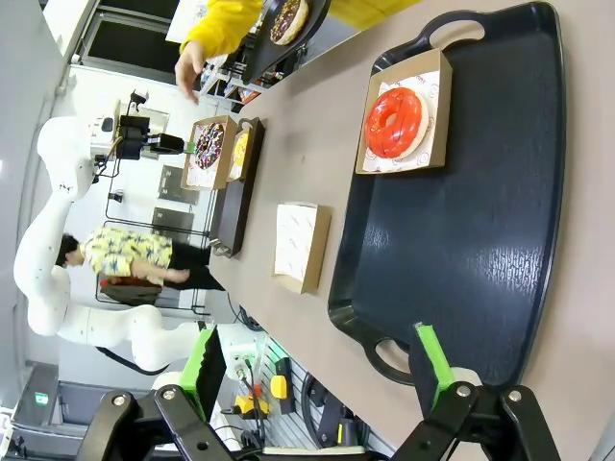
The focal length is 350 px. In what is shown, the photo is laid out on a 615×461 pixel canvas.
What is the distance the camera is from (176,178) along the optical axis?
4137 mm

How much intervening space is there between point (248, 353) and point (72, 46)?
14.889 feet

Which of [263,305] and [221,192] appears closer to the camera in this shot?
[263,305]

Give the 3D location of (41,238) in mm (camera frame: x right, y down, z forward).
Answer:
(-542, 0, 563)

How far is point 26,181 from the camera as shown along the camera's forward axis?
2.954 meters

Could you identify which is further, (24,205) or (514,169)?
(24,205)

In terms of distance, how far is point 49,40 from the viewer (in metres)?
2.470

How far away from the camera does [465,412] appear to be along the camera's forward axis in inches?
3.14

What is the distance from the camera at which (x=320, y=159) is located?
1.995ft

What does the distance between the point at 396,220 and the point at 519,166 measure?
0.169 metres

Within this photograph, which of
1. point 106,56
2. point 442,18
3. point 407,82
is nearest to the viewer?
point 442,18

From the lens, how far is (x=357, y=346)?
0.449 metres

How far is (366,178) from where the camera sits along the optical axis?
1.516 feet

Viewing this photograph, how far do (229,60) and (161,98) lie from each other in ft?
5.126

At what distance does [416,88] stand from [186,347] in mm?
913

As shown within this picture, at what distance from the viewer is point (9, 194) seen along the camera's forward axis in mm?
2509

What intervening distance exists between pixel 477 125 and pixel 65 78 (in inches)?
191.11

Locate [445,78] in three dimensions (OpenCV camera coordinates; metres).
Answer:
(0.153, -0.180, 0.343)

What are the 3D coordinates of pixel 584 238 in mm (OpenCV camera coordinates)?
(223, 0, 220)

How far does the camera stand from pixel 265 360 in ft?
3.248

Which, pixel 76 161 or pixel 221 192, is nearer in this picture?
pixel 76 161

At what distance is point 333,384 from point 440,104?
39.9 centimetres

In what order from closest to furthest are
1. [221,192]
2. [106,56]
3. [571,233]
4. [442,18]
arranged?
[571,233]
[442,18]
[221,192]
[106,56]
